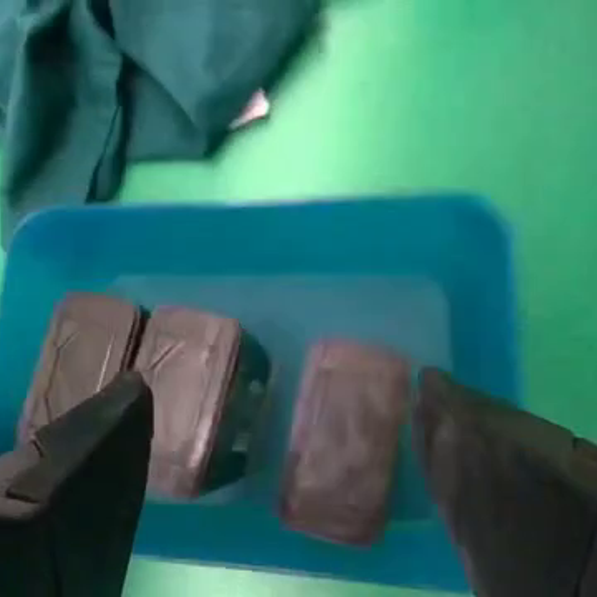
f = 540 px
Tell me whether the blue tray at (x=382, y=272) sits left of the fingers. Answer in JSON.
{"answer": false}
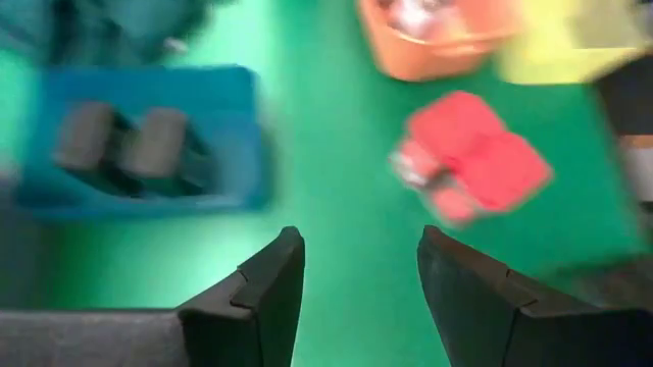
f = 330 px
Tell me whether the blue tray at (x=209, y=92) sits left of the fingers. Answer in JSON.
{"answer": true}
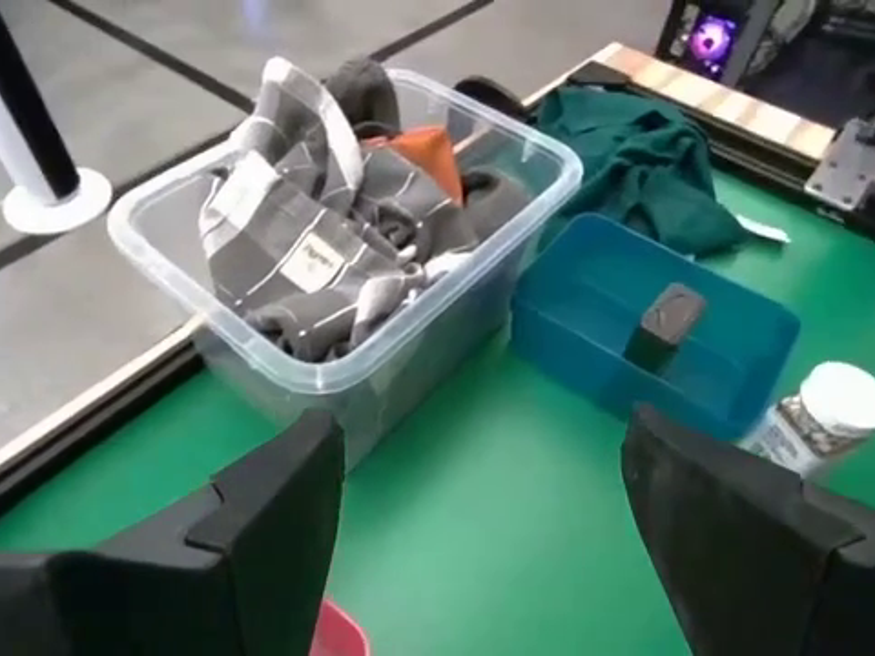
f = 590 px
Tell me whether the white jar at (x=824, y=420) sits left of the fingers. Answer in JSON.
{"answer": false}
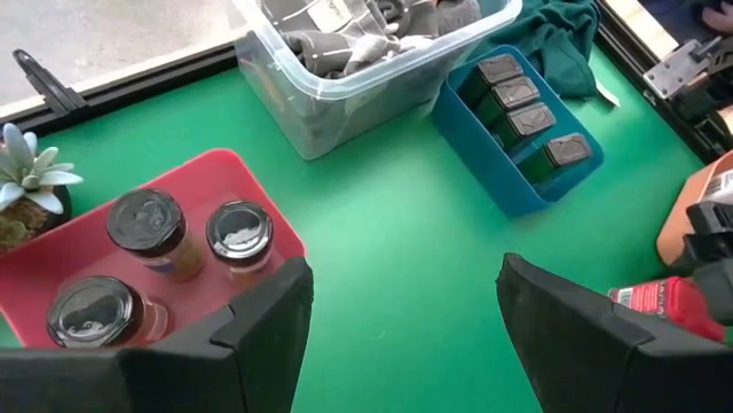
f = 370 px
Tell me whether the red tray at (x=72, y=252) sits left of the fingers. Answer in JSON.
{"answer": true}
